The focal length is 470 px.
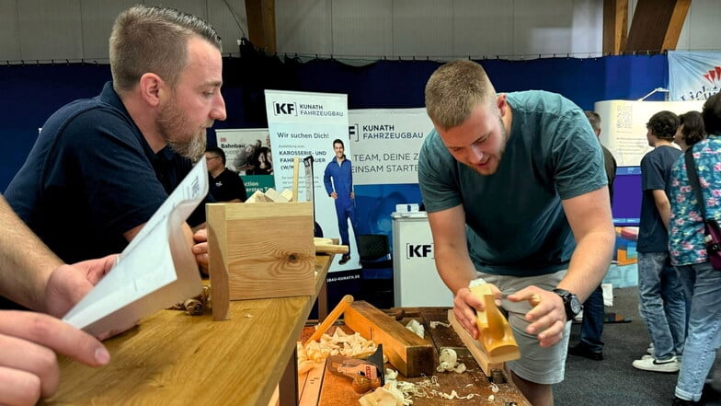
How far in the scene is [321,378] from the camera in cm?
178

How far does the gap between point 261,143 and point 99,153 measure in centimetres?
451

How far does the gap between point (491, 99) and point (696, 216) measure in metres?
1.83

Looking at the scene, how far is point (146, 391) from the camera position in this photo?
481 millimetres

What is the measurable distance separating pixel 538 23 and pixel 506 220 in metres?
5.63

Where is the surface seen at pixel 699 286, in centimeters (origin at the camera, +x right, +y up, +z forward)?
(194, -48, 269)

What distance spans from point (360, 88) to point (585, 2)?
3.47 m

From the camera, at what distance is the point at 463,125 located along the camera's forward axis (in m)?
1.51

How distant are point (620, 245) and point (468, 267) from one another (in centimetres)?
503

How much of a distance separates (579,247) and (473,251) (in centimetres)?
72

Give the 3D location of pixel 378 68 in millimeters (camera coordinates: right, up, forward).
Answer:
(230, 1720, 6023)

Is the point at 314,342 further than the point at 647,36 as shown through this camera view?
No

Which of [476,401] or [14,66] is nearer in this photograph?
[476,401]

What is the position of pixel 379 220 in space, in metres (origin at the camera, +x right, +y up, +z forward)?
(0.24, -0.23, 6.07)

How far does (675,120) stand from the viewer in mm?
3309

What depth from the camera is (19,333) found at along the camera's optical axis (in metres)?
0.42

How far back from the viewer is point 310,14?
6445 millimetres

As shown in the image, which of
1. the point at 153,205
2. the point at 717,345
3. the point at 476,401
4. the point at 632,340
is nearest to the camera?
the point at 153,205

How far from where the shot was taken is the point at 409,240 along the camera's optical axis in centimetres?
455

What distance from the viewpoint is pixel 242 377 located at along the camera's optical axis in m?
0.50

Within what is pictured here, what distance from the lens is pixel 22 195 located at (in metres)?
1.02

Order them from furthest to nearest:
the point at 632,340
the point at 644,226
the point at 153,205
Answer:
the point at 632,340 → the point at 644,226 → the point at 153,205

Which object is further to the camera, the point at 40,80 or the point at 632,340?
the point at 40,80
